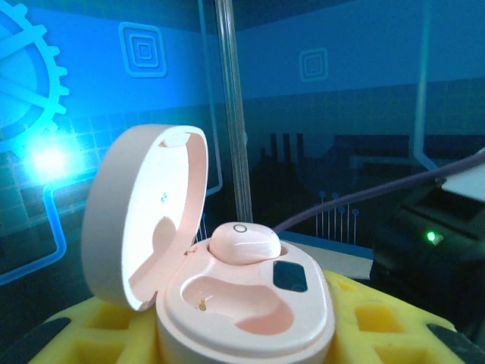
In this photo, the way the pale pink plastic earbud must go, left or right, to reach the pale pink pebble-shaped charging case @ (145, 229) is left.
from the camera's view, the lid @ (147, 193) is, relative to the pale pink plastic earbud, on the left.
